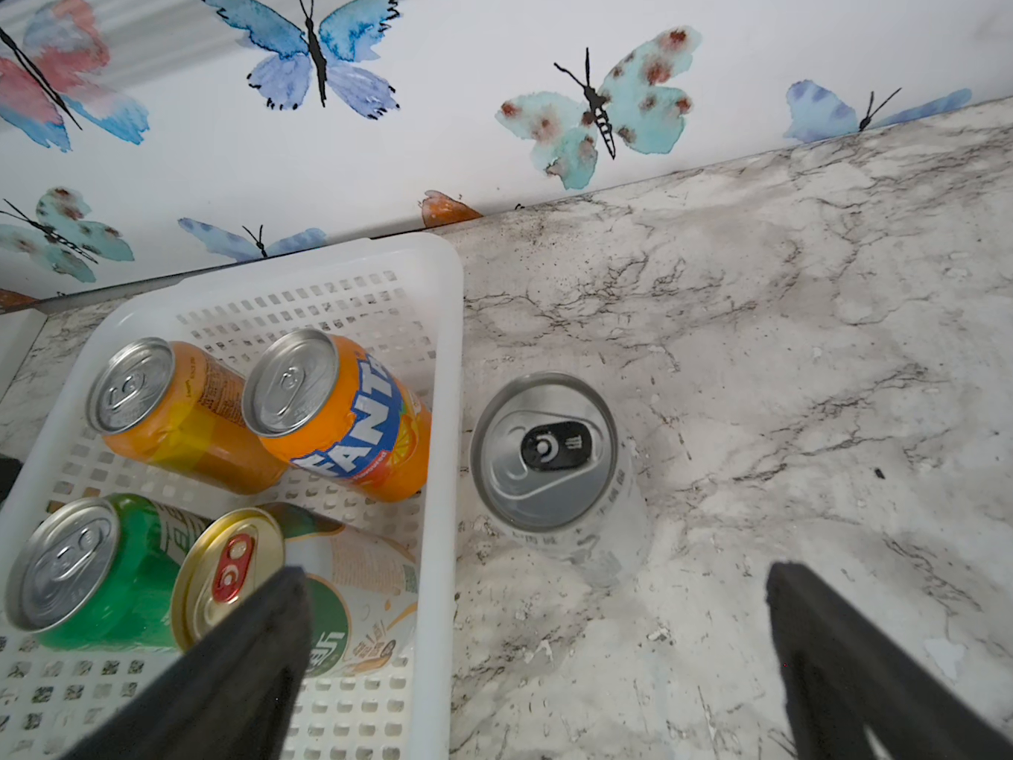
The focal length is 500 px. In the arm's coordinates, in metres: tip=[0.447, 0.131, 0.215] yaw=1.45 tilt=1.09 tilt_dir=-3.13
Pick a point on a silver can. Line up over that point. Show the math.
Silver can: pixel (544, 459)
Where the gripper would land: (628, 658)
Error right in the image: about -0.010 m
Error up in the image: about 0.047 m
Image right, in the arm's axes = (cos(yaw), sin(yaw)) = (cos(1.45), sin(1.45)) = (0.121, 0.993)
Image up, in the arm's axes = (-sin(yaw), cos(yaw)) = (-0.993, 0.121)
Move = error right * image right + error up * image up = -0.010 * (0.121, 0.993) + 0.047 * (-0.993, 0.121) = (-0.048, -0.004) m
New position = tip + move = (0.447, 0.131) + (-0.048, -0.004) = (0.399, 0.127) m
Distance to move = sqrt((-0.048)^2 + (-0.004)^2) = 0.048 m
Lined up before the move (within 0.02 m)? 0.048 >= 0.02, so no
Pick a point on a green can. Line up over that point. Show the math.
Green can: pixel (79, 574)
Where the gripper would land: (628, 658)
Error right in the image: about -0.231 m
Error up in the image: about 0.024 m
Image right, in the arm's axes = (cos(yaw), sin(yaw)) = (cos(1.45), sin(1.45)) = (0.121, 0.993)
Image up, in the arm's axes = (-sin(yaw), cos(yaw)) = (-0.993, 0.121)
Move = error right * image right + error up * image up = -0.231 * (0.121, 0.993) + 0.024 * (-0.993, 0.121) = (-0.052, -0.226) m
New position = tip + move = (0.447, 0.131) + (-0.052, -0.226) = (0.395, -0.095) m
Distance to move = sqrt((-0.052)^2 + (-0.226)^2) = 0.232 m
Lined up before the move (within 0.02 m)? 0.232 >= 0.02, so no
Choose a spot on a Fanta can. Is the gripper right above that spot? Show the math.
Fanta can: pixel (351, 427)
Where the gripper would land: (628, 658)
Error right in the image: about -0.116 m
Error up in the image: about 0.086 m
Image right, in the arm's axes = (cos(yaw), sin(yaw)) = (cos(1.45), sin(1.45)) = (0.121, 0.993)
Image up, in the arm's axes = (-sin(yaw), cos(yaw)) = (-0.993, 0.121)
Move = error right * image right + error up * image up = -0.116 * (0.121, 0.993) + 0.086 * (-0.993, 0.121) = (-0.099, -0.105) m
New position = tip + move = (0.447, 0.131) + (-0.099, -0.105) = (0.348, 0.026) m
Distance to move = sqrt((-0.099)^2 + (-0.105)^2) = 0.144 m
Lined up (within 0.02 m)? 0.144 >= 0.02, so no
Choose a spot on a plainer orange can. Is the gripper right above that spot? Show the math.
Plainer orange can: pixel (172, 419)
Where the gripper would land: (628, 658)
Error right in the image: about -0.223 m
Error up in the image: about 0.097 m
Image right, in the arm's axes = (cos(yaw), sin(yaw)) = (cos(1.45), sin(1.45)) = (0.121, 0.993)
Image up, in the arm's axes = (-sin(yaw), cos(yaw)) = (-0.993, 0.121)
Move = error right * image right + error up * image up = -0.223 * (0.121, 0.993) + 0.097 * (-0.993, 0.121) = (-0.123, -0.210) m
New position = tip + move = (0.447, 0.131) + (-0.123, -0.210) = (0.324, -0.079) m
Distance to move = sqrt((-0.123)^2 + (-0.210)^2) = 0.243 m
Lined up (within 0.02 m)? 0.243 >= 0.02, so no
